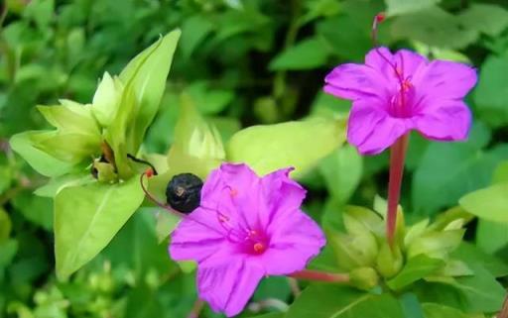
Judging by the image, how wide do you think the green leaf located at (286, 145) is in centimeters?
about 1.1 centimetres
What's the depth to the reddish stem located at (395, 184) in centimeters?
about 26.4 centimetres
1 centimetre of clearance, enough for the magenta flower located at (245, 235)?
no
